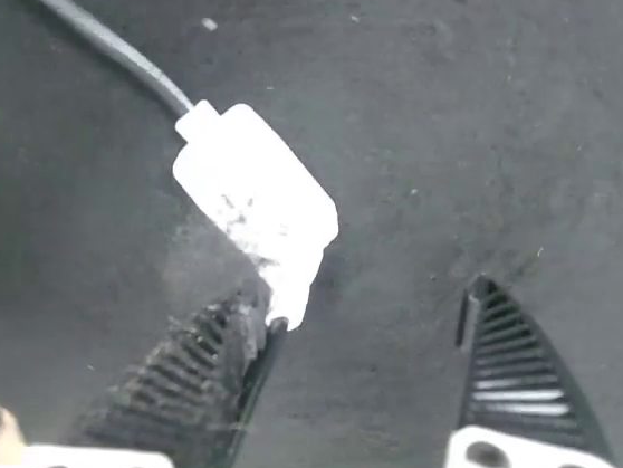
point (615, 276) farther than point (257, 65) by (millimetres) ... 43
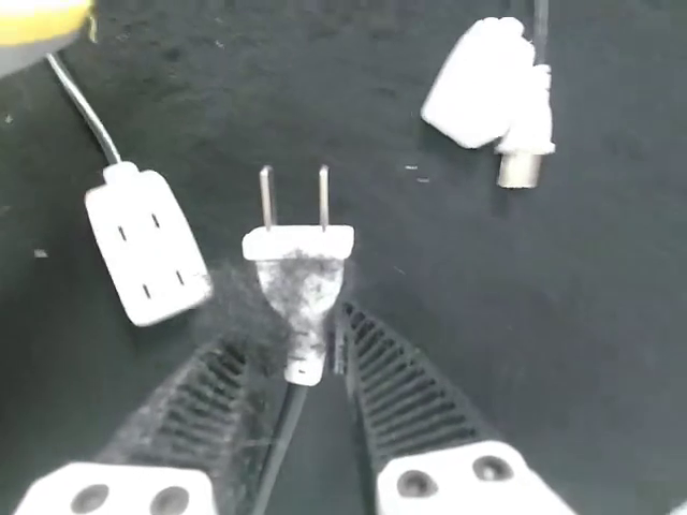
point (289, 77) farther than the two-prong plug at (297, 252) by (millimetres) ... 87
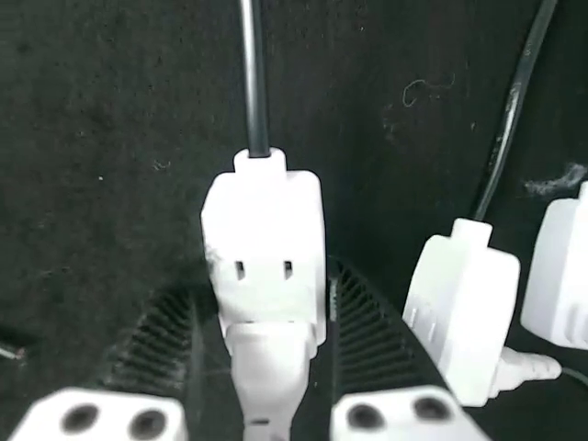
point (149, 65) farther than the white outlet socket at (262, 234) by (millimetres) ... 39
